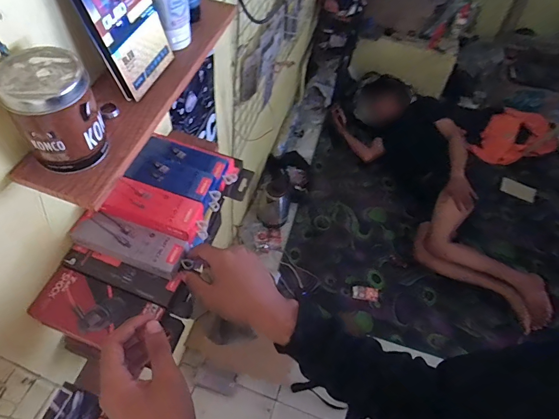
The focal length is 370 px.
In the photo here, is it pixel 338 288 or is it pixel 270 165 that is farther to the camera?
pixel 270 165

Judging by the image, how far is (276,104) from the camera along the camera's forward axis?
2045mm

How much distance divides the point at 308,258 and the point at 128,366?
1.366m

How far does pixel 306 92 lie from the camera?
7.704 ft

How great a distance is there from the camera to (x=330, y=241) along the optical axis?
68.74 inches

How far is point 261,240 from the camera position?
5.766 feet

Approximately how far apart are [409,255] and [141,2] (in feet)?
5.345

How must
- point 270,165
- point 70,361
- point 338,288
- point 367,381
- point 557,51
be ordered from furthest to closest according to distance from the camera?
point 557,51
point 270,165
point 338,288
point 70,361
point 367,381

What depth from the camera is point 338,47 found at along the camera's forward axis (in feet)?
7.647

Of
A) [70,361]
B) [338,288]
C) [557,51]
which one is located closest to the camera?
[70,361]

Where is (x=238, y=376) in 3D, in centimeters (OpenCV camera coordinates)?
(-15.7, 62.6, 139.3)

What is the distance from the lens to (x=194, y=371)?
138.2cm

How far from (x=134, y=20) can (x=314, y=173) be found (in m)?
1.729

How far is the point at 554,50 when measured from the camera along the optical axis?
2228 millimetres

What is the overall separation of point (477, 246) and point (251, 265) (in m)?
1.599

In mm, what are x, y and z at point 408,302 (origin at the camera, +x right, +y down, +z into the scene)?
(547, 401, 1668)

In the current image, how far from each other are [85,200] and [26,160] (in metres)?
0.077

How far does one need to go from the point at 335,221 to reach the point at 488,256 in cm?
67.3

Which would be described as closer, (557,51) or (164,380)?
(164,380)

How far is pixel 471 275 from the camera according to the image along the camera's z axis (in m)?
1.710

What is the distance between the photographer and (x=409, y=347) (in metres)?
1.516

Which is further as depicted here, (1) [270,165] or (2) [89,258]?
(1) [270,165]

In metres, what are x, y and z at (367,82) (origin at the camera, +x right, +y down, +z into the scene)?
(0.525, -0.769, 2.315)
